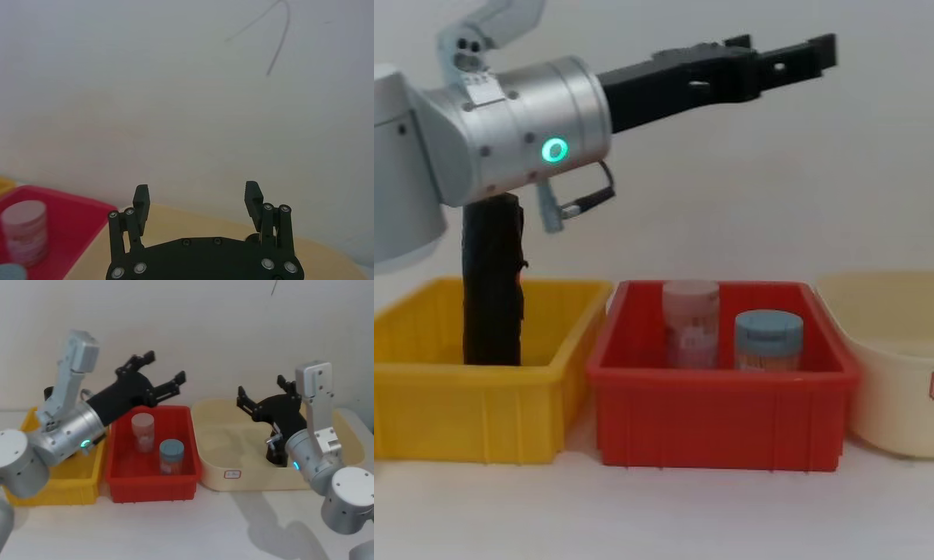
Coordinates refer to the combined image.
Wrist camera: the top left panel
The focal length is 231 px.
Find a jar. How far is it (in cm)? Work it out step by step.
Position in the image: (23, 240)
Edges: (23, 201), (27, 266)
Apparent size = √((27 − 23)² + (266 − 201)²) = 65 px
Physical size ≈ 9.1 cm
Distance from the camera = focal length × physical size ÷ apparent size = 231 × 9.1 ÷ 65 = 32.3 cm
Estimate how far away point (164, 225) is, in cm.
38.3
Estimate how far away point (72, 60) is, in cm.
40.0
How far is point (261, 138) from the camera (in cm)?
39.0
